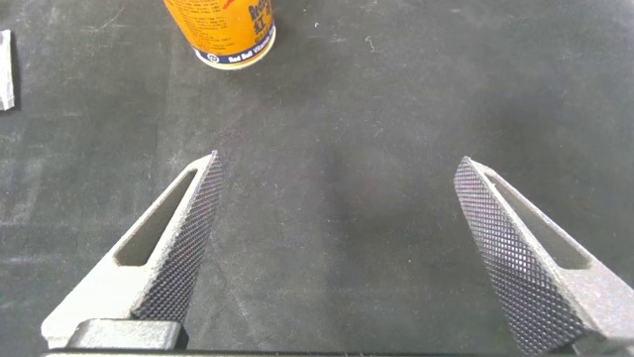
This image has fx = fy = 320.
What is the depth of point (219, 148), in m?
0.213
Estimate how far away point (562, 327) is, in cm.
7.4
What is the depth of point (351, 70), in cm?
22.4
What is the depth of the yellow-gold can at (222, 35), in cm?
21.9
